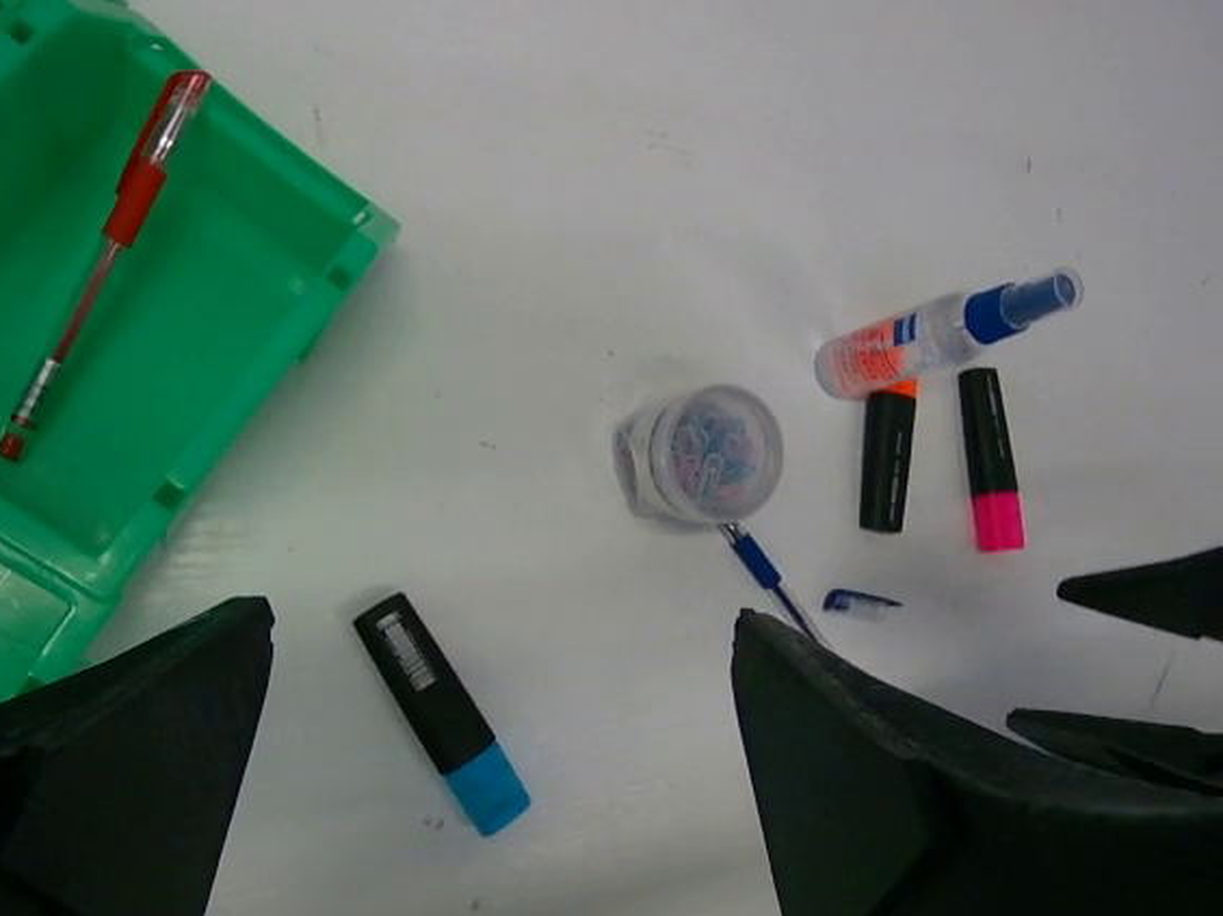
Prompt: Which lies at a shorter distance from the camera: the blue pen @ 758,564 or the red pen @ 143,178? Use a full sentence.
Response: Of the blue pen @ 758,564 and the red pen @ 143,178, the one in front from the camera's view is the red pen.

Prompt: Before the grasp: does the blue-ended highlighter @ 440,713 fit within a 5 cm grip aperture?
Response: yes

Prompt: How long is the blue-ended highlighter @ 440,713, measured along its longest visible side? Roughly is fine. Use a full sentence.
Response: The real-world length of the blue-ended highlighter @ 440,713 comes to approximately 10 cm.

